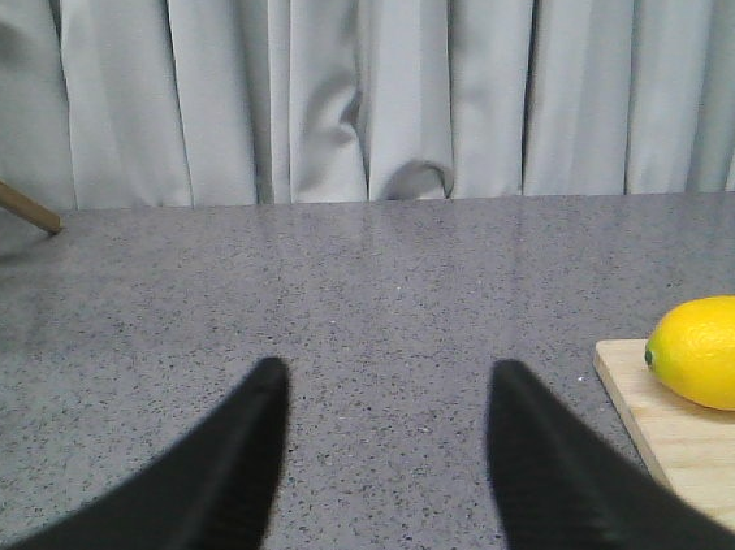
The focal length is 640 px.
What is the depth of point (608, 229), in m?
0.664
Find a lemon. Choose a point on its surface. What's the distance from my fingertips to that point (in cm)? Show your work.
Where the fingertips would meet: pixel (390, 403), depth ≈ 11.6 cm
Lemon: pixel (729, 351), depth ≈ 36.1 cm
Forward = object depth − fingertip depth = 36.1 − 11.6 = 24.5 cm
Right of the fingertips ≈ 18.8 cm
Down from the fingertips ≈ 4.0 cm
Total distance = √(forward² + right² + down²) = √(24.5² + 18.8² + 4.0²) = 31.1 cm
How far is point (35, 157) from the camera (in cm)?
70.2
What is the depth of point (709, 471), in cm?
34.7
